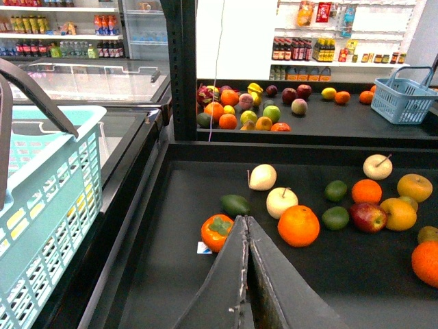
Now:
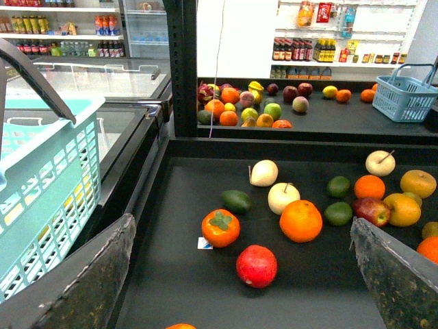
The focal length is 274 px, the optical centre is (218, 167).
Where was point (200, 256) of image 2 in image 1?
[200, 260]
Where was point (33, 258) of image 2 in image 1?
[39, 267]
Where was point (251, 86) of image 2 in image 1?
[250, 87]
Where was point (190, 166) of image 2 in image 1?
[190, 169]
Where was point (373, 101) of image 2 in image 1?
[371, 102]
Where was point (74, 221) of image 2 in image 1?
[77, 230]
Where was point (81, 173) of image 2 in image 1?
[83, 183]
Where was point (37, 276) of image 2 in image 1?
[42, 285]
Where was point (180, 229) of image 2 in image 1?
[180, 234]
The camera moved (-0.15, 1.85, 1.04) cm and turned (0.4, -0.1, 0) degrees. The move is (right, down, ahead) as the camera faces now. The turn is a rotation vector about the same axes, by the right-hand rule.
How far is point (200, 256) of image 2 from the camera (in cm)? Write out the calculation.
Same point in image 1: (200, 260)
Lens distortion: small
With the camera's turn undone = (200, 260) rotated by (-0.4, 0.1, 0) degrees = (200, 262)
Disparity in y = 262 − 256 = 6 px, too small to triangulate
Depth by eye ≈ 62.4 cm
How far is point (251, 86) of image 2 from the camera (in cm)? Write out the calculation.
Same point in image 1: (250, 87)
Lens distortion: small
With the camera's turn undone = (250, 87) rotated by (-0.4, 0.1, 0) degrees = (250, 89)
Disparity in y = 89 − 86 = 3 px, too small to triangulate
Depth by eye ≈ 163.4 cm
